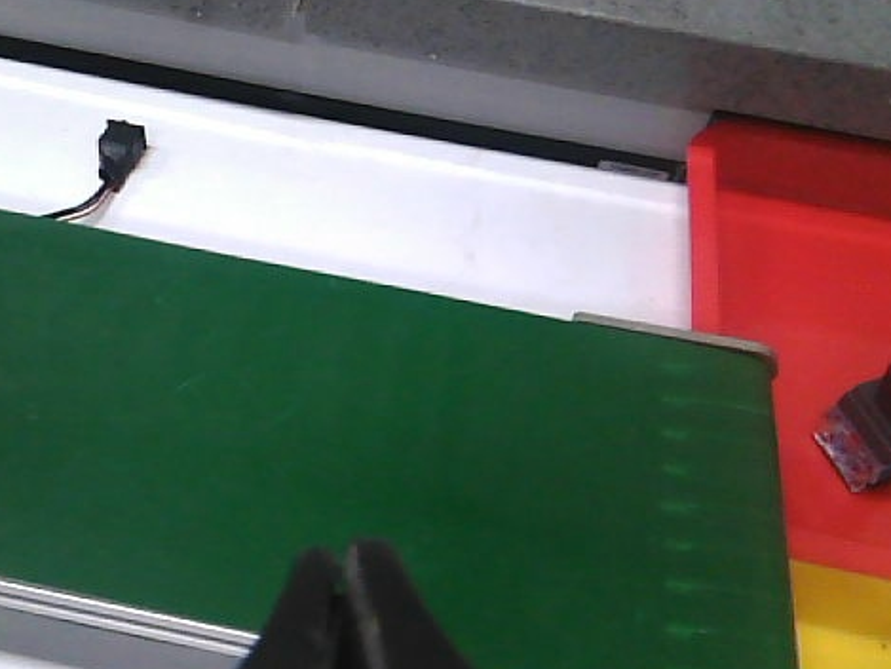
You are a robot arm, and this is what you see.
Query: Moving sideways, through which edge could the yellow tray at (871, 633) leave the frame after the shorter trip: right or left?
Result: Right
Query: Would swinging the camera left bring the yellow tray at (871, 633) closer to the middle of the image?
Result: No
